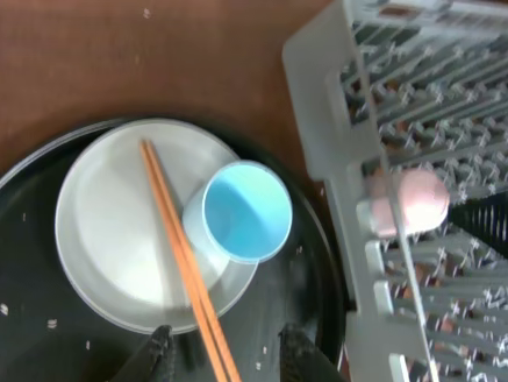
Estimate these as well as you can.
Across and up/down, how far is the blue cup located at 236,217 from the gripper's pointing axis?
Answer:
Right 0.005 m, down 0.077 m.
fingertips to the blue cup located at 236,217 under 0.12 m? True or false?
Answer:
False.
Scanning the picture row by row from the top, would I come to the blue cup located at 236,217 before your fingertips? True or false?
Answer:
True.
